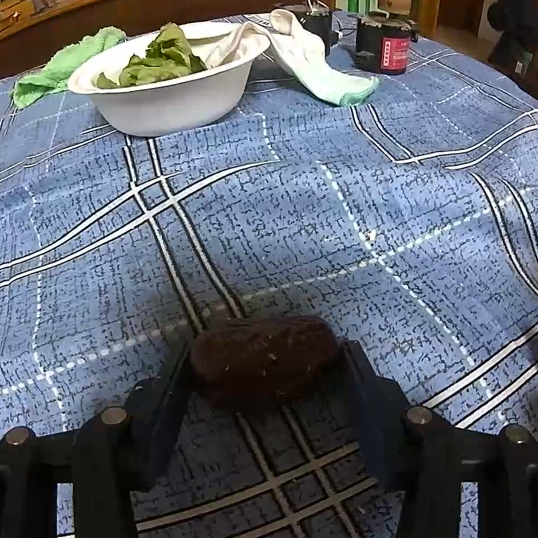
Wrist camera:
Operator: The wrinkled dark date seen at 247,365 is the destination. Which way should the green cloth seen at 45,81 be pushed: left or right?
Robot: right
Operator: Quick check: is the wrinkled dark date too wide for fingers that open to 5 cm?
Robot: No
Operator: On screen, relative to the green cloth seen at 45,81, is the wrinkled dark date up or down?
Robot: down
